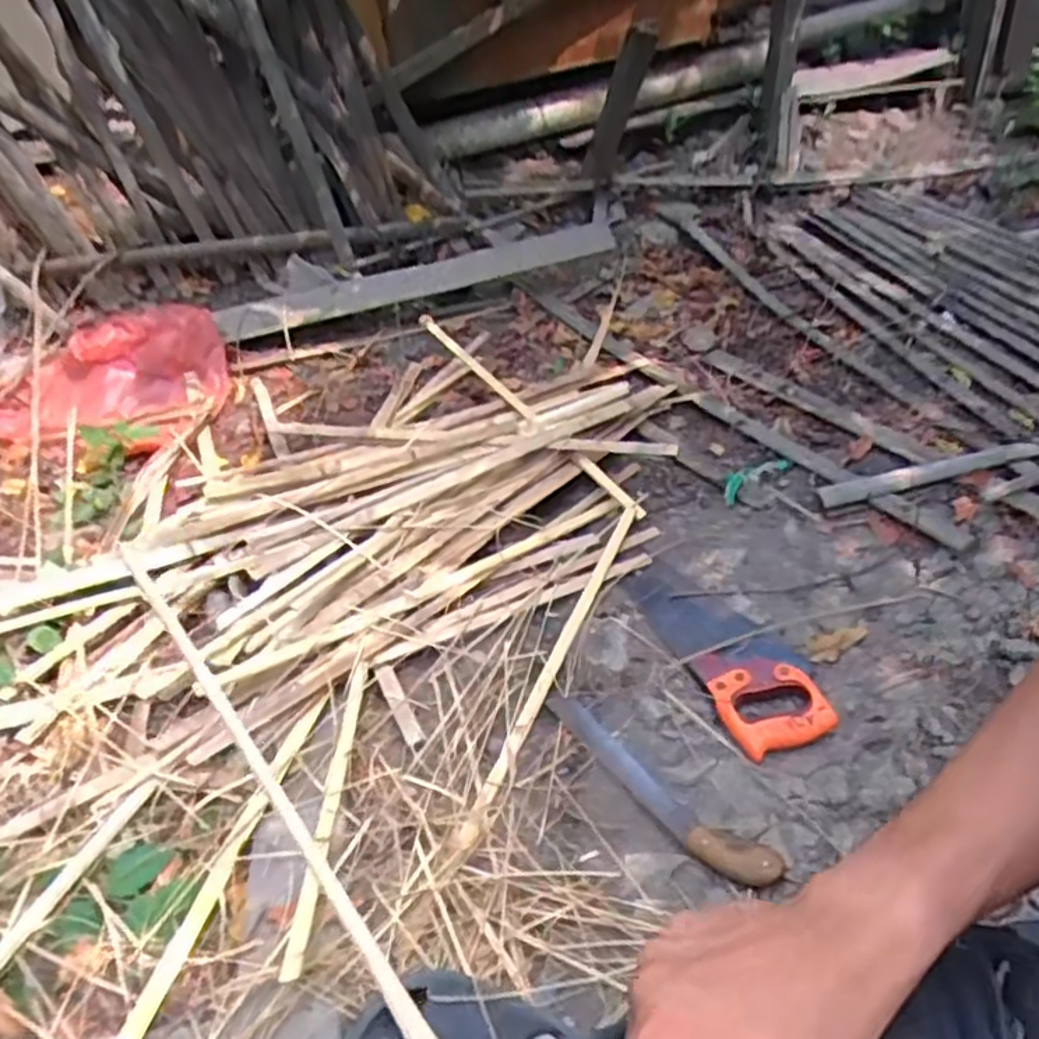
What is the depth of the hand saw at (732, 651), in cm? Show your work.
Edge pixels: (657, 564), (794, 748)
Physical size: about 28.2 cm
Size in pixels = sqrt((794 - 657)^2 + (748 - 564)^2) = 229 px
Focal length: about 800 px
Depth = focal length * physical size / size in pixels = 800 * 28.2 / 229 = 98.5 cm
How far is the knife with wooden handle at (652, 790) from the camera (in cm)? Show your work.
Edge pixels: (547, 703), (781, 880)
Physical size: about 31.8 cm
Size in pixels = sqrt((781 - 547)^2 + (880 - 703)^2) = 293 px
Depth = focal length * physical size / size in pixels = 800 * 31.8 / 293 = 86.8 cm
